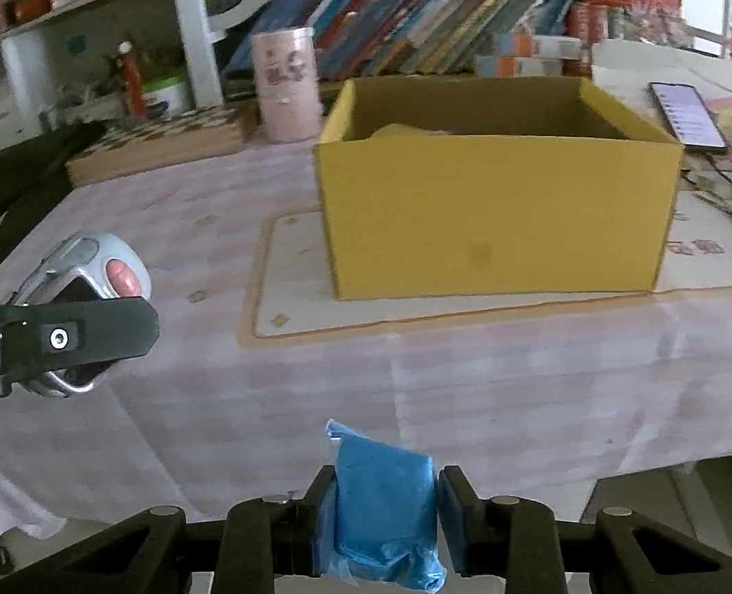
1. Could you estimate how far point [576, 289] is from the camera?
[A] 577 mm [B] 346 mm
[B] 346 mm
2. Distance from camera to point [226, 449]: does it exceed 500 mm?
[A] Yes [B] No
[B] No
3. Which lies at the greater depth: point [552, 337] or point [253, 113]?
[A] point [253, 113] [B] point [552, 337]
[A] point [253, 113]
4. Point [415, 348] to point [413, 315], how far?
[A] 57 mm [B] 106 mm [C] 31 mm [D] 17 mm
[C] 31 mm
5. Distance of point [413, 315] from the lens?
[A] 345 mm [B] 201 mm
[A] 345 mm
